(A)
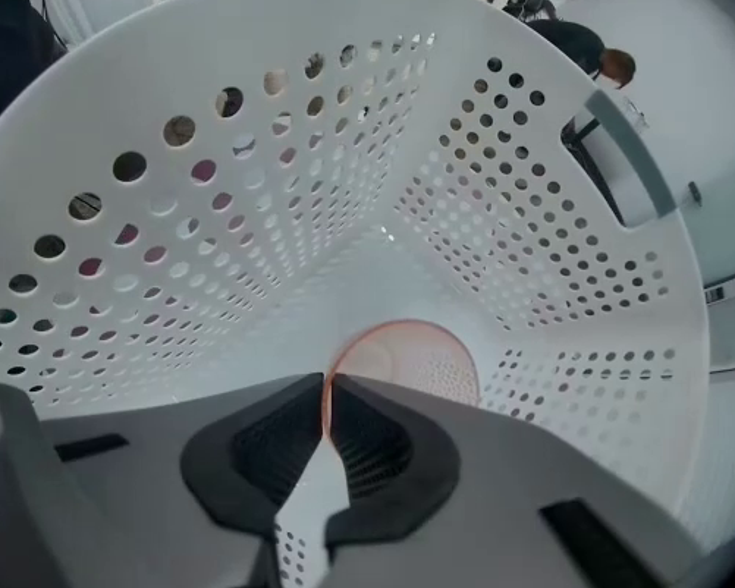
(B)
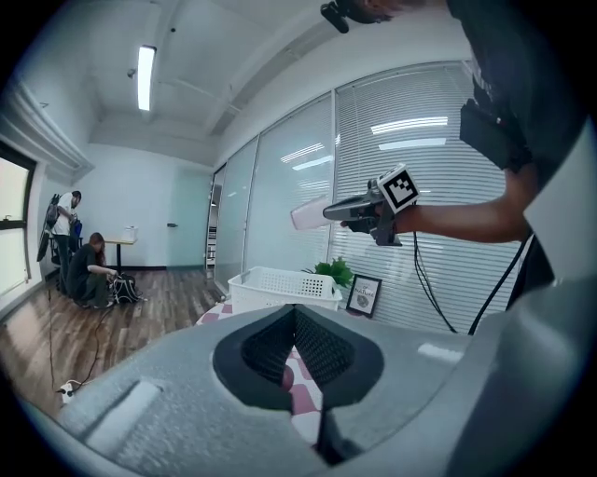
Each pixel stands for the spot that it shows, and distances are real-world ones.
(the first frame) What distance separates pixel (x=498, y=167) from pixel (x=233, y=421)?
around 210 mm
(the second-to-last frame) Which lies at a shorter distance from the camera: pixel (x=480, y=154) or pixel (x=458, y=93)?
pixel (x=458, y=93)
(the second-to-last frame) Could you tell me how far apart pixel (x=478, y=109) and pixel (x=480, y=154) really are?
around 32 mm
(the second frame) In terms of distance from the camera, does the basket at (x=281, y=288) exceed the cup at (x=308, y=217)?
yes
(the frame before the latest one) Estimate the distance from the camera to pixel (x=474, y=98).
around 106 mm
